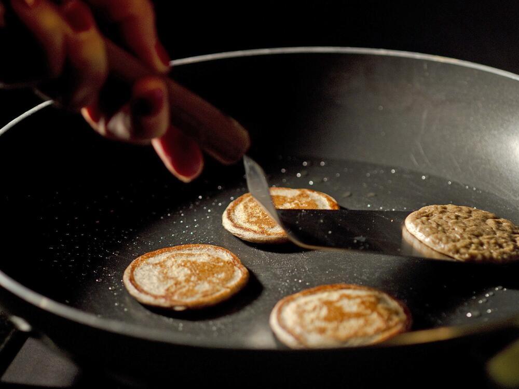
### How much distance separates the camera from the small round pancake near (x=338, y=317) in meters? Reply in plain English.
That's 0.389m.

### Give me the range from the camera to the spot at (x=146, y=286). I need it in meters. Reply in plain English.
0.421m.

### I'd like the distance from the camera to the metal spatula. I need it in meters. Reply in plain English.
It's about 0.442m away.

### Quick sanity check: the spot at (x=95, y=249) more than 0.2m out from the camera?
Yep.

